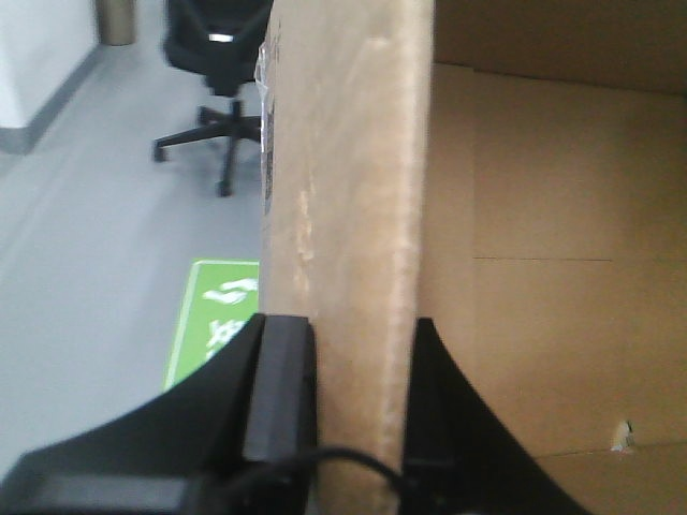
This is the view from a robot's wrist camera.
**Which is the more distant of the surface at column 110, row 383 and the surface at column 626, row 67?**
The surface at column 110, row 383.

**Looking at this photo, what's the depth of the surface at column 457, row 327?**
Around 35.3 cm.

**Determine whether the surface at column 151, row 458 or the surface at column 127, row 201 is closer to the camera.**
The surface at column 151, row 458.

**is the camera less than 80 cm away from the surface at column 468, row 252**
Yep.

